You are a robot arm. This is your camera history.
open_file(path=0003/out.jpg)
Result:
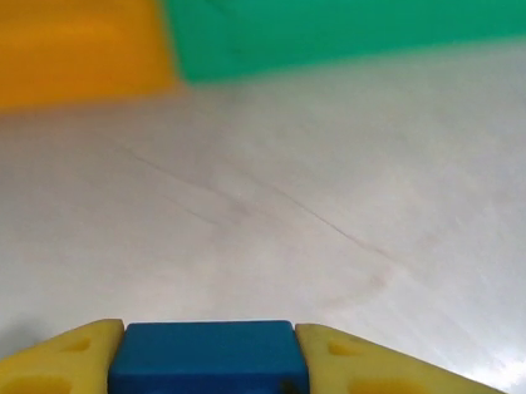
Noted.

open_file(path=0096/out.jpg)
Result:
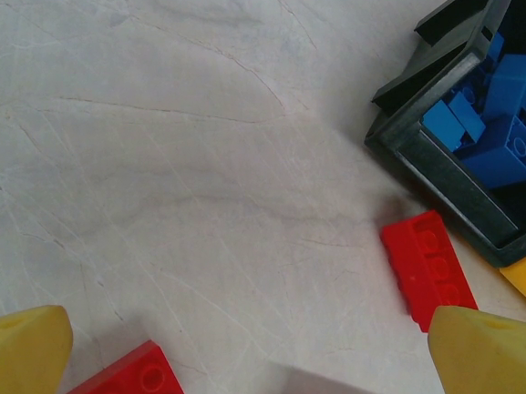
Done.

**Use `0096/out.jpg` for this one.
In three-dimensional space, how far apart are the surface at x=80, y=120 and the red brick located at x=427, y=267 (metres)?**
0.194

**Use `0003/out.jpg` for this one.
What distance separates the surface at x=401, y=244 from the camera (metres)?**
0.180

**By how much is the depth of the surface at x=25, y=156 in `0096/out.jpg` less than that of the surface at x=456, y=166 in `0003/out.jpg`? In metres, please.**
0.034

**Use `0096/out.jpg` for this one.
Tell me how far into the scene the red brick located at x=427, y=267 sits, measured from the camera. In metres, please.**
0.201

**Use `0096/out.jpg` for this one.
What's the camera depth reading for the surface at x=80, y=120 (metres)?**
0.158

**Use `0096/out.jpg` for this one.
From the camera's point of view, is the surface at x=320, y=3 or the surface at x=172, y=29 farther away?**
surface at x=320, y=3

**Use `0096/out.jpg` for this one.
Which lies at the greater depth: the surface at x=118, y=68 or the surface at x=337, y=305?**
surface at x=337, y=305

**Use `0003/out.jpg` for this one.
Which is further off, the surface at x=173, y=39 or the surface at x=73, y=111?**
surface at x=73, y=111

